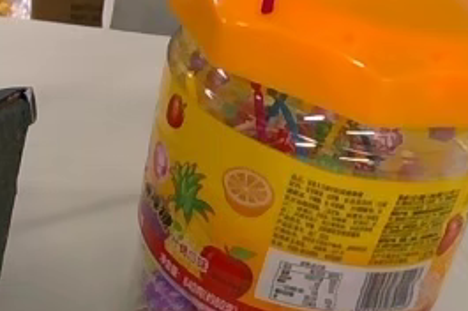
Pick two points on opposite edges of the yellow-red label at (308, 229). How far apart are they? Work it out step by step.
True size ≈ 12.6 cm
Opposite edges: (145, 177), (444, 274)
Size in the image = √((444 − 145)² + (274 − 177)²) = 314 px
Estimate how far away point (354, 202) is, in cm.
23.8
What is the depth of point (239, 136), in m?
0.241
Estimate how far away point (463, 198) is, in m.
0.258
